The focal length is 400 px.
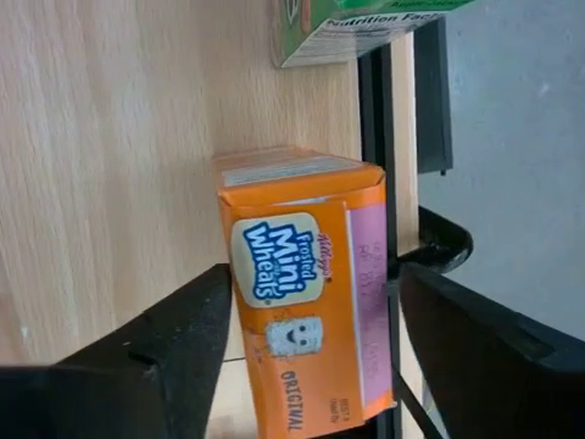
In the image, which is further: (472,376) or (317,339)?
(317,339)

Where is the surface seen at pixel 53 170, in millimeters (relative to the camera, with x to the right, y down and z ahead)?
(-121, -25, 198)

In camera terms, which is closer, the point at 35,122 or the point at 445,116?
the point at 35,122

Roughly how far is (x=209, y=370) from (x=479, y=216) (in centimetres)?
130.1

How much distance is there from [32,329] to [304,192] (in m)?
0.199

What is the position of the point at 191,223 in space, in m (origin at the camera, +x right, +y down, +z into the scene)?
(-0.055, 0.002, 0.216)

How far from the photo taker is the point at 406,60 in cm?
25.1

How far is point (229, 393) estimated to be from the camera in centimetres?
28.7

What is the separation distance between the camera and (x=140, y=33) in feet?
0.622

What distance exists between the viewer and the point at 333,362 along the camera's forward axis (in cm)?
10.8

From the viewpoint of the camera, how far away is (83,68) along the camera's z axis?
0.189 metres

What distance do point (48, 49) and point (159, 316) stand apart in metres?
0.175

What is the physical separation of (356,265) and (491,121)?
4.098ft

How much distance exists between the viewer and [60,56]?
0.612ft

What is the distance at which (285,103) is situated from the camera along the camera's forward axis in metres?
0.208

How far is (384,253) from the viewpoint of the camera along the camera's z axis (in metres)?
0.104

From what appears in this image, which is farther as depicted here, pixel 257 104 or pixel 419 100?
pixel 419 100

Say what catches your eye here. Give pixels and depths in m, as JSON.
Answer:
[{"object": "orange box", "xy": [308, 281], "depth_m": 0.101}, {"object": "black rod", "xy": [379, 110], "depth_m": 0.243}, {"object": "shelf board", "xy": [83, 145], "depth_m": 0.197}]
